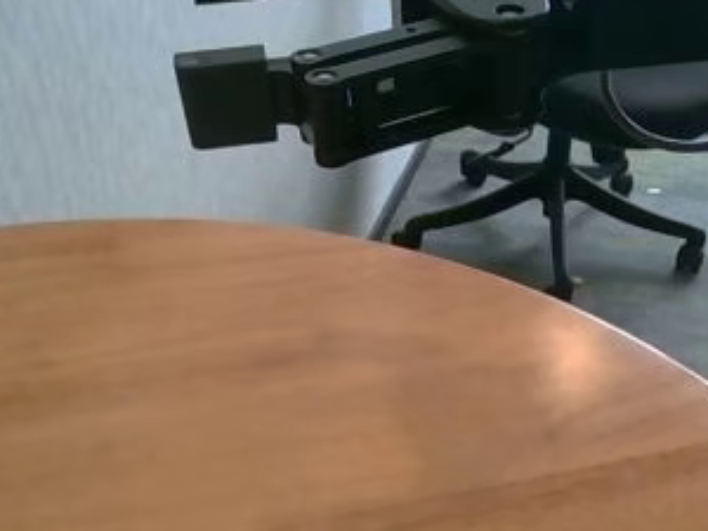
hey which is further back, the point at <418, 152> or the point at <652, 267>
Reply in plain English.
Between the point at <418, 152> and the point at <652, 267>, the one lying at greater depth is the point at <418, 152>.
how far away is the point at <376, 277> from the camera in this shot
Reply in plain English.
The image puts the point at <376, 277> at a depth of 0.43 m.
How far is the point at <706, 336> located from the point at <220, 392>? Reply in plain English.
The vector from the point at <706, 336> to the point at <220, 392> has a length of 1.44 m.
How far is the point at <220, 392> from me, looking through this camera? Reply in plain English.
Relative to the camera, the point at <220, 392> sits at a depth of 0.36 m.
